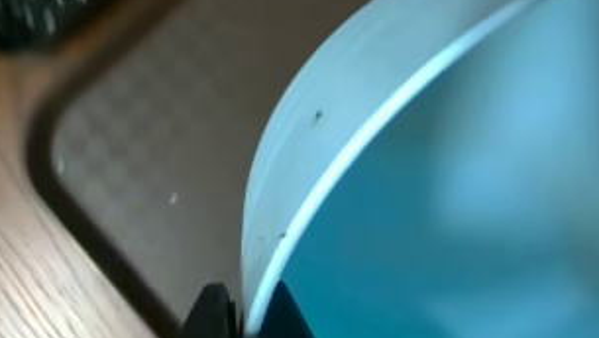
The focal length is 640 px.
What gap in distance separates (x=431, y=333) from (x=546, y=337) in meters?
0.03

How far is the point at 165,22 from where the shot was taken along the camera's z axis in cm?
37.5

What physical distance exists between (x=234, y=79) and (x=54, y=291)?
0.16 metres

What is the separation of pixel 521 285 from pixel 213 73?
0.26 meters

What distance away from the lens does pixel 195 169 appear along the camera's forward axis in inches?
14.65

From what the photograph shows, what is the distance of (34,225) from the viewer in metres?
0.37

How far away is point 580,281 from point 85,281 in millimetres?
289

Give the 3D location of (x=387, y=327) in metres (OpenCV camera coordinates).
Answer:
(0.019, 0.034, 0.147)

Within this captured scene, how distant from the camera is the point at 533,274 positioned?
153 mm

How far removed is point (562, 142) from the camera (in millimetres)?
145

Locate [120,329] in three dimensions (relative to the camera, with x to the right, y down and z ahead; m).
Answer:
(-0.103, 0.091, 0.368)

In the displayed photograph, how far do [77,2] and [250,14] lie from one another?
0.11 meters

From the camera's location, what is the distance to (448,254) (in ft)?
0.49

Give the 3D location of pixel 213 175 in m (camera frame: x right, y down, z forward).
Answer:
(-0.051, 0.003, 0.372)

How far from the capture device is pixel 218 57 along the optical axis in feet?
1.23

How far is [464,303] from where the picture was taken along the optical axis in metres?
0.15

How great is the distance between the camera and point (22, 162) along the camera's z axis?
0.37 m
